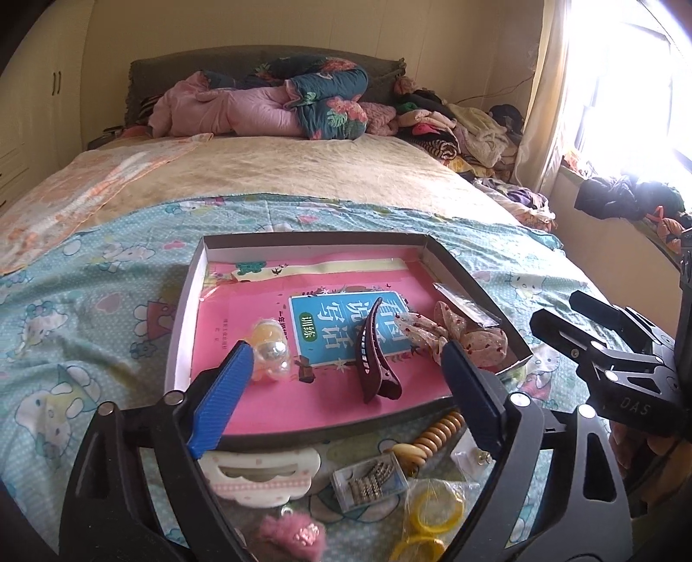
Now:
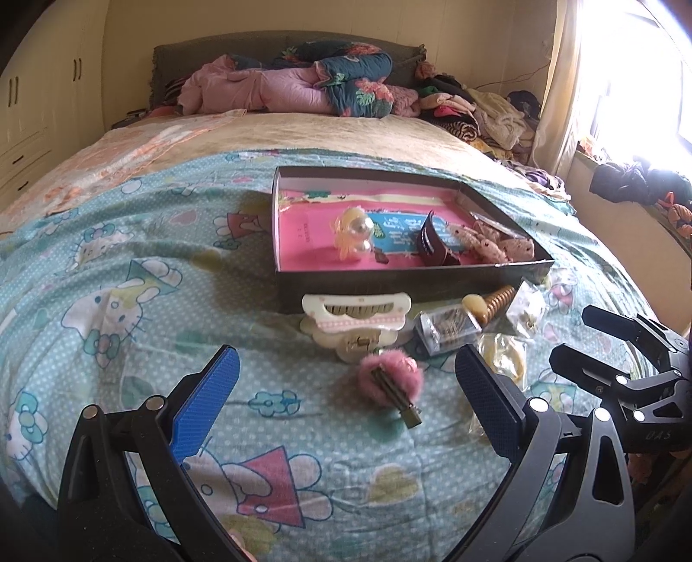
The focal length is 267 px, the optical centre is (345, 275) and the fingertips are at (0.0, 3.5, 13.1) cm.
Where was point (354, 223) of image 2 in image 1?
[262, 348]
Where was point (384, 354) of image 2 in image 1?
[283, 519]
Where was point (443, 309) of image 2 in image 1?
[367, 459]
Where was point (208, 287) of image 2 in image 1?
[123, 409]
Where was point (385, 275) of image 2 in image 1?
[291, 433]
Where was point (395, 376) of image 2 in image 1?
[289, 549]
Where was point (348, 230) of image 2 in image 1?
[256, 354]
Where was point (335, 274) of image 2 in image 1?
[231, 437]
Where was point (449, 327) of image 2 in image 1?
[367, 486]
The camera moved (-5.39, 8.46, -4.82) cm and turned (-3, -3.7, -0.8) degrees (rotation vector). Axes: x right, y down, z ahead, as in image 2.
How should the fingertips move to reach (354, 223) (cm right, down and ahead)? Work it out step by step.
In image 1: (262, 348)
Lens distortion: small
Without the rotation = (262, 348) rotated by (3, 3.7, 0.8) degrees = (281, 331)
Shift in y = 331 - 223 = 108 px
Pixels from centre = 331 - 275 = 56 px
Depth = (focal length × move down - pixels from centre × move ahead) / shift = (267 × 8.46 - 56 × (-4.82)) / 108 = (2258.82 - (-269.92)) / 108 = 2528.74 / 108 = 23.4 cm
Right of the camera = (x - centre x) × depth / focal length = (354 - 345) × 23.4 / 267 = 0.8 cm
Down from the camera = (y - centre y) × depth / focal length = (223 - 275) × 23.4 / 267 = -4.6 cm
Offset = (right, down, depth) - fingertips = (0.8, -4.6, 23.4) - (0.0, 3.5, 13.1) = (0.8, -8.1, 10.3) cm
Would the fingertips close on that exact spot? no
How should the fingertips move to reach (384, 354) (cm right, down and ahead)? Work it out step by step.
In image 1: (283, 519)
Lens distortion: too large to triangulate
Estimated depth ≈ 14.9 cm
Right of the camera ≈ 2.2 cm
Down from the camera ≈ 4.6 cm
Offset = (right, down, depth) - fingertips = (2.2, 4.6, 14.9) - (0.0, 3.5, 13.1) = (2.2, 1.1, 1.8) cm
Would the fingertips close on that exact spot? maybe
